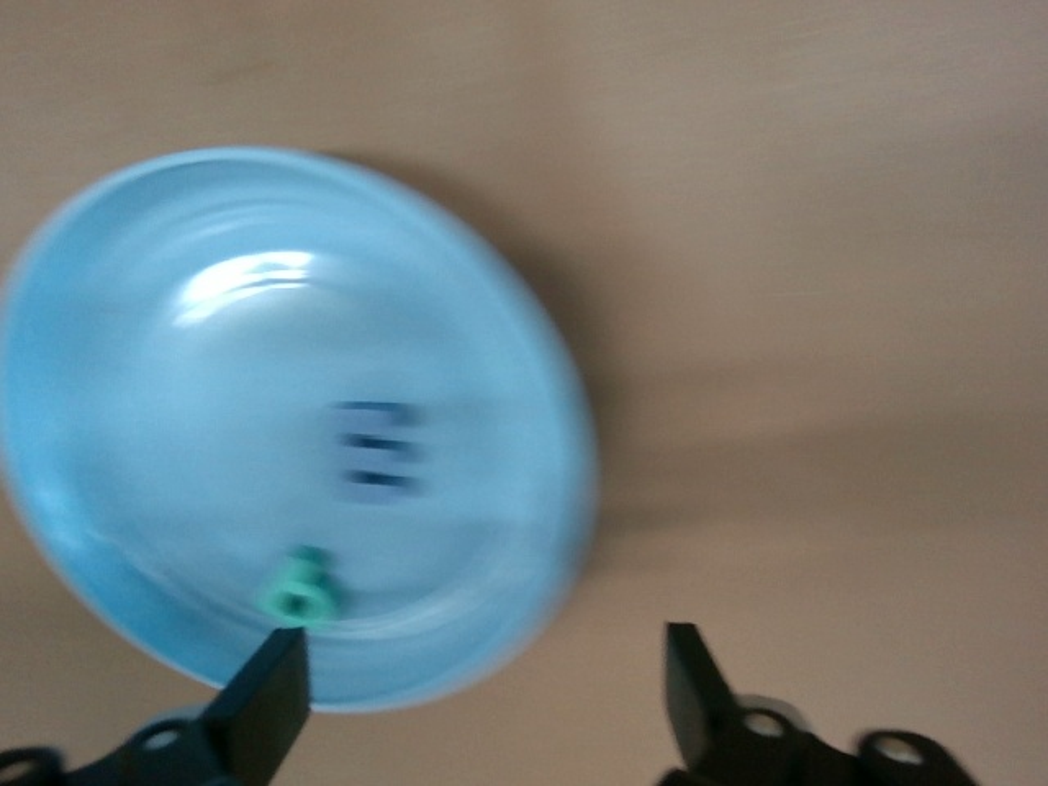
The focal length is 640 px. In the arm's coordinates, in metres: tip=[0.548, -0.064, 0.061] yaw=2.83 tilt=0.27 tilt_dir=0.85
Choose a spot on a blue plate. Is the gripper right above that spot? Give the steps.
Blue plate: pixel (182, 310)
Where the gripper would land: (517, 526)
Offset right in the image ~ -0.112 m
Offset up in the image ~ 0.073 m
Image right, in the arm's axes = (cos(yaw), sin(yaw)) = (cos(2.83), sin(2.83)) = (-0.952, 0.307)
Image up, in the arm's axes = (-sin(yaw), cos(yaw)) = (-0.307, -0.952)
Move = offset right * image right + offset up * image up = -0.112 * (-0.952, 0.307) + 0.073 * (-0.307, -0.952) = (0.084, -0.104) m
Goal = tip + move = (0.548, -0.064) + (0.084, -0.104) = (0.632, -0.168) m
Length of the move = sqrt(0.084**2 + (-0.104)**2) = 0.134 m
Lined up (within 0.02 m)? 0.134 >= 0.02, so no
